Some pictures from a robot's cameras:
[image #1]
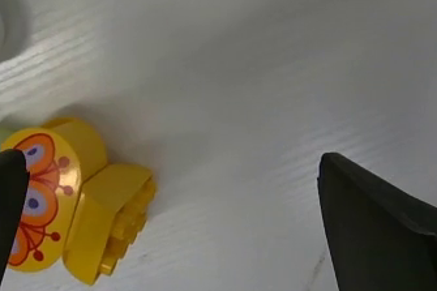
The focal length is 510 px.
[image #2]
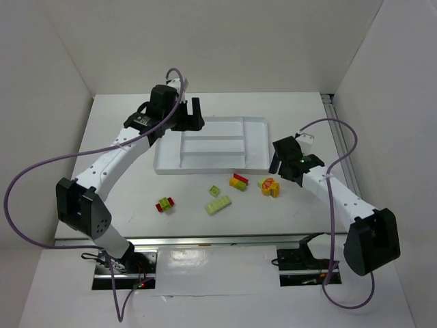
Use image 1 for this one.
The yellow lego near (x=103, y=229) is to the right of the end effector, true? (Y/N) N
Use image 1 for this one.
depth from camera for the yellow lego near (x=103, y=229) 7.5 inches
